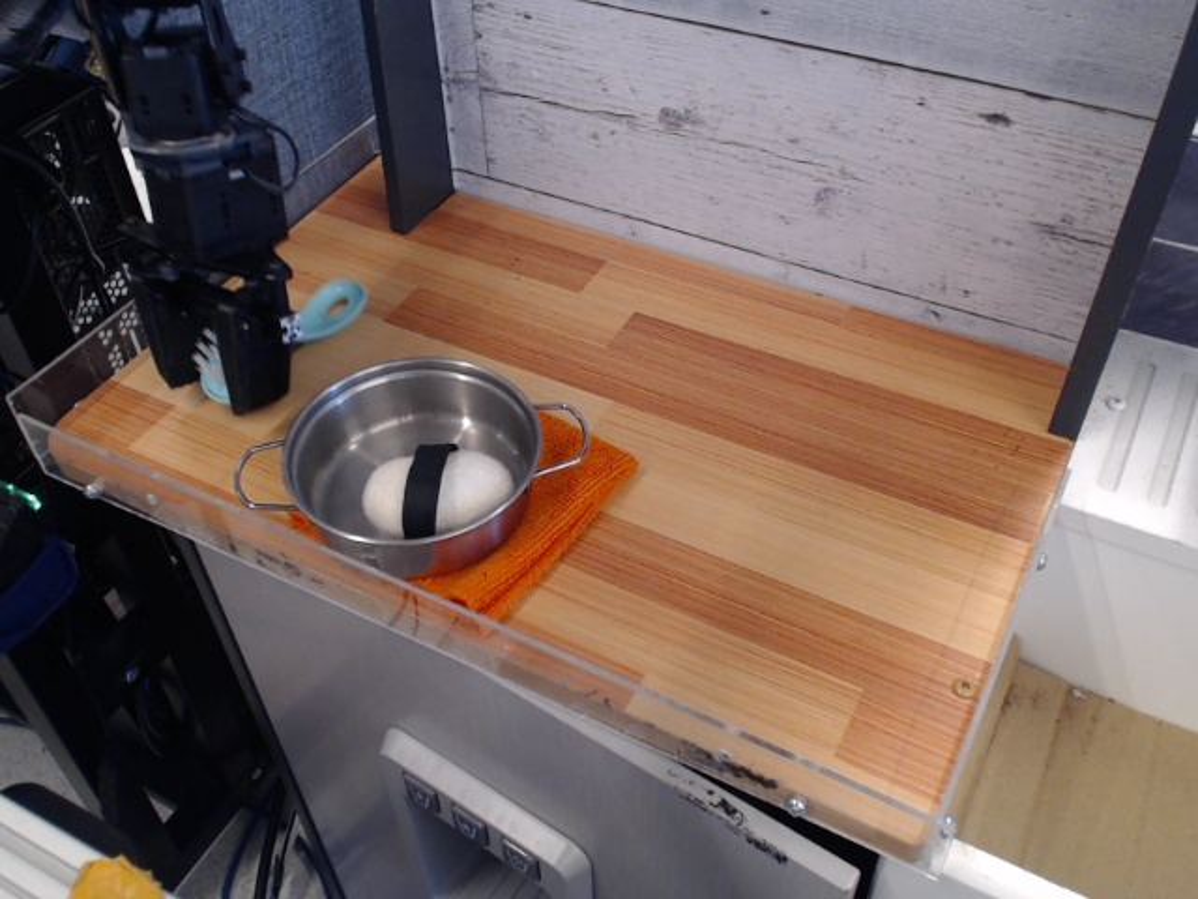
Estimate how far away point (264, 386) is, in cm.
47.6
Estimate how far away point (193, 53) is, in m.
0.418
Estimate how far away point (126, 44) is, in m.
0.423
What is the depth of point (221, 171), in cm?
44.5
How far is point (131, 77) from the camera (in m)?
0.419
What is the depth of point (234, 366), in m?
0.456
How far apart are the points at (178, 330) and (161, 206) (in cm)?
6.5
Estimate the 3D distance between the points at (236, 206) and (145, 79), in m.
0.058
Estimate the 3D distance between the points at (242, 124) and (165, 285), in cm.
7.6
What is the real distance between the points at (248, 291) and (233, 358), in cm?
2.8
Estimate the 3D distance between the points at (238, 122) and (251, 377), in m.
0.104
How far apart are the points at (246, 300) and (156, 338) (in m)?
0.065
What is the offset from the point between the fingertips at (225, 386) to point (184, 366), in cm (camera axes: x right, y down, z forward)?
-2.0, -0.9, 0.7
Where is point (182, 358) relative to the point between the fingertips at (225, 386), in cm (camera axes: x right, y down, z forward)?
-2.1, -1.3, 0.5
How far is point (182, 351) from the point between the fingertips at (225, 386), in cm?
2.6
